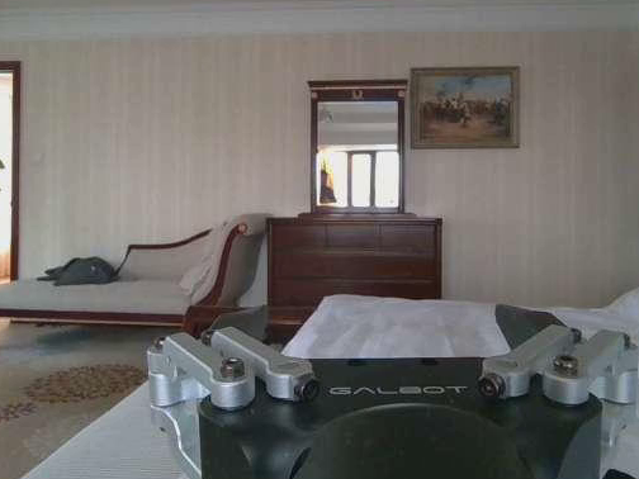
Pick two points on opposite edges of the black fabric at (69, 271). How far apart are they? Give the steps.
Actual span ≈ 51.5 cm
Edge pixels: (45, 273), (114, 269)
Span in the image = sqrt((114 - 45)^2 + (273 - 269)^2) = 69 px
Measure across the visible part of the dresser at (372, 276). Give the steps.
Actual span ≈ 113.4 cm
Edge pixels: (269, 276), (440, 276)
Span in the image = 440 - 269 = 171 px
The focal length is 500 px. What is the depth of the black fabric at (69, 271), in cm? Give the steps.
Distance from the camera = focal length * actual span / span in the image = 500 * 51.5 / 69 = 373.2 cm
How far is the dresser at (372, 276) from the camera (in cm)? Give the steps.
Distance from the camera = focal length * actual span / span in the image = 500 * 113.4 / 171 = 331.6 cm
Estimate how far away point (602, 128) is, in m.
3.659
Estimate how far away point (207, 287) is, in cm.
311.4
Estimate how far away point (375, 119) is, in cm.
372.5
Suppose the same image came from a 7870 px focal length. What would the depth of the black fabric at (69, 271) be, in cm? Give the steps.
Distance from the camera = focal length * actual span / span in the image = 7870 * 51.5 / 69 = 5874.0 cm
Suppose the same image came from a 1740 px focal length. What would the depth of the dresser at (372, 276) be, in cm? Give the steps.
Distance from the camera = focal length * actual span / span in the image = 1740 * 113.4 / 171 = 1153.9 cm
